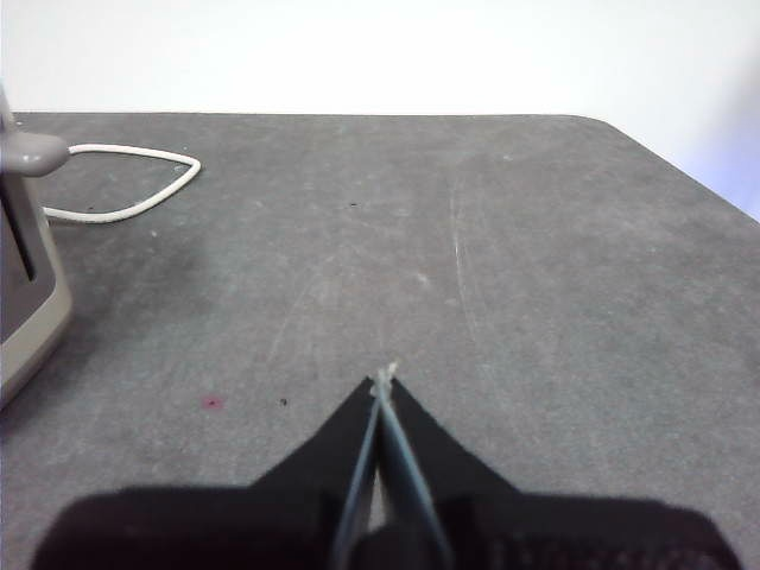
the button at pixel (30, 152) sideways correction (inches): left: 5.9
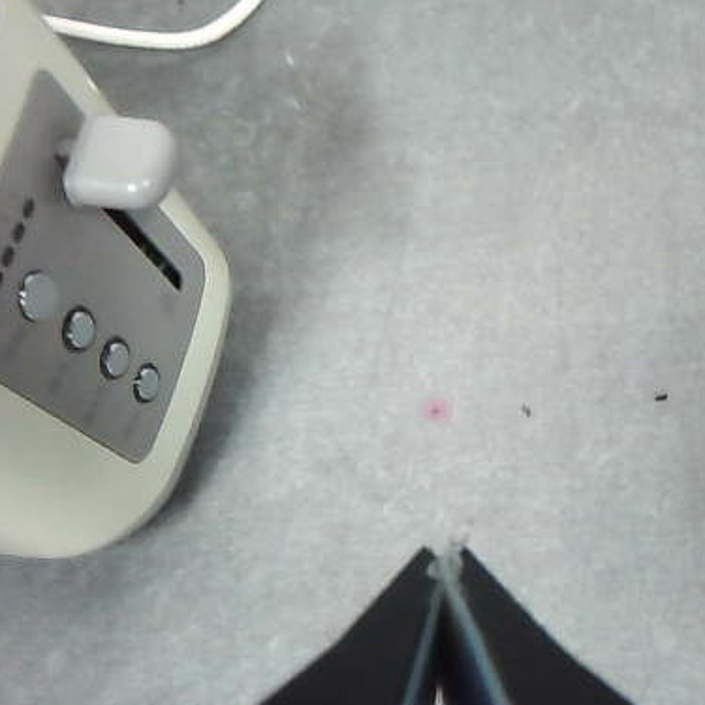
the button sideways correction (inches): left: 4.5
